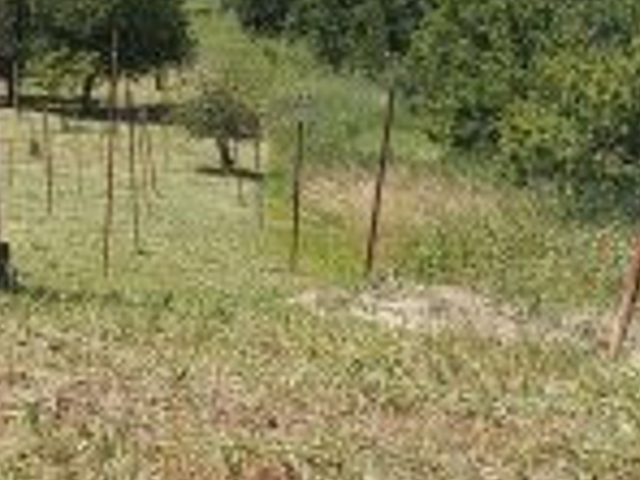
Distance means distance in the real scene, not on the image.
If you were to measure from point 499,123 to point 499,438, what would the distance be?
100ft

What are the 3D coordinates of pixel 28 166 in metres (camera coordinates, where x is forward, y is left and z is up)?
(30.35, 4.40, 1.10)

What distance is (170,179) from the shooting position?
30925 mm

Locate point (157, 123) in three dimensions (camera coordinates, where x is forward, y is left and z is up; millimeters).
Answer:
(39828, 3198, 2292)

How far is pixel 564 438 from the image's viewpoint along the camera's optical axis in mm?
6112

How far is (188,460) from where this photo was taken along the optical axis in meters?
5.12

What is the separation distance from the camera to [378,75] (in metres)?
48.2

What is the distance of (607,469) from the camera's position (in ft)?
18.2

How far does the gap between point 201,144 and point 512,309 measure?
2299cm

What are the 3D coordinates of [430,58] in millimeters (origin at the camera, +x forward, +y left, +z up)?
(42336, -2273, 3758)

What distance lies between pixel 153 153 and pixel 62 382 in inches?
1098

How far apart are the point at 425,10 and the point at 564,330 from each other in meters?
38.5

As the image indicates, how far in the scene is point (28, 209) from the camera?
79.9 feet

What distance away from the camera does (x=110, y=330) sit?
9.17 meters

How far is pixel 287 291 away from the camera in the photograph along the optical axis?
16.9 m

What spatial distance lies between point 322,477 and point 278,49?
4559cm

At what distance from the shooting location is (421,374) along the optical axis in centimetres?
797

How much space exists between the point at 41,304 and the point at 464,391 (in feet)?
13.5
